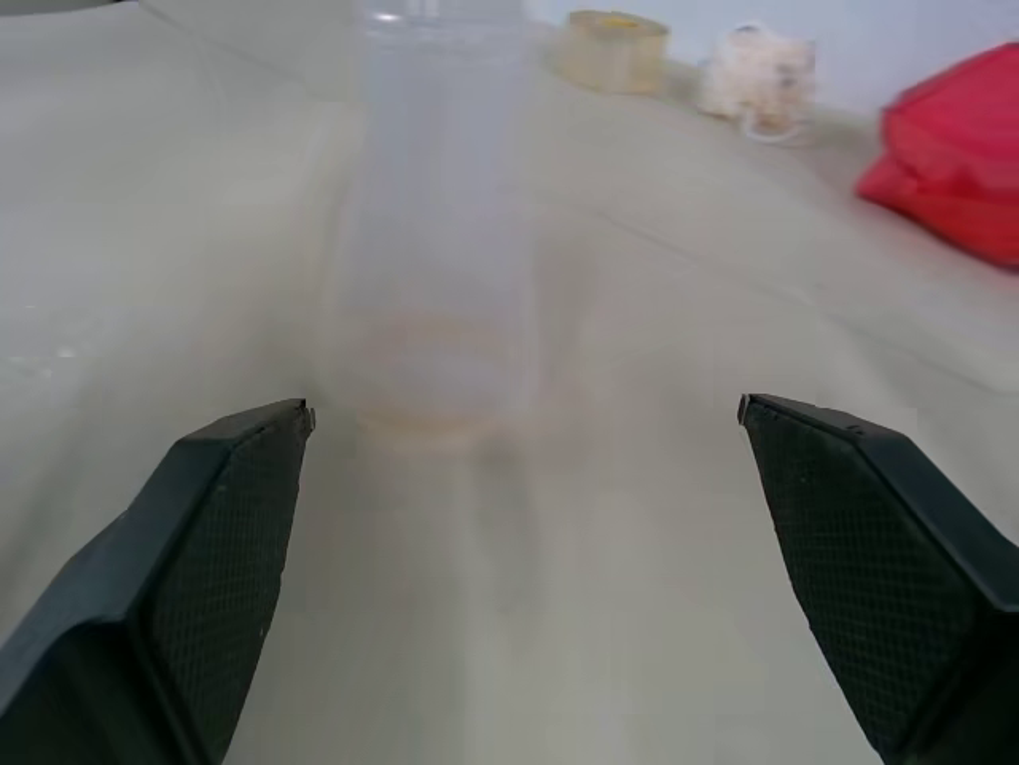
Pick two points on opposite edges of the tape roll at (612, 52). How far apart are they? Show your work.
True size: about 10.3 cm
Opposite edges: (557, 46), (664, 58)
Size in the image = sqrt((664 - 557)^2 + (58 - 46)^2) = 108 px
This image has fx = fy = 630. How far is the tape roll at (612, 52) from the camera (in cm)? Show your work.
Distance = focal length * true size / size in the image = 630 * 10.3 / 108 = 60.1 cm
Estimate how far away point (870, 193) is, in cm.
44.8
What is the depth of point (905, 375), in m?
0.296
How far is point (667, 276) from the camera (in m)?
0.342
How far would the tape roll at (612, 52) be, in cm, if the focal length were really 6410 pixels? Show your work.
Distance = focal length * true size / size in the image = 6410 * 10.3 / 108 = 611.3 cm
